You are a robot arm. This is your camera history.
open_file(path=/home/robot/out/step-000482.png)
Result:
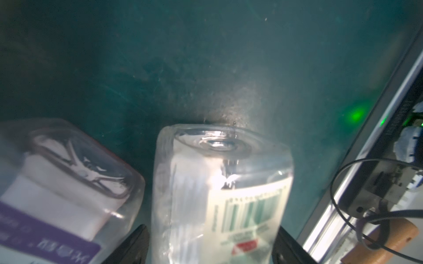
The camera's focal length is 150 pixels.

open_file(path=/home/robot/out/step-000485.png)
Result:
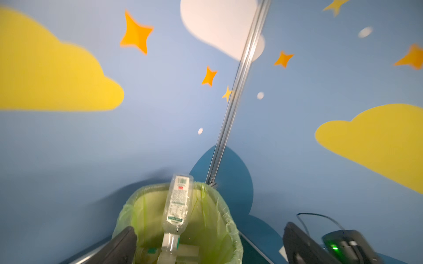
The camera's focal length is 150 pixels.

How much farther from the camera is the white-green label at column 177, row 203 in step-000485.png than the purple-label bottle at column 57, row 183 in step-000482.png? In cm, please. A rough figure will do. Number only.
29
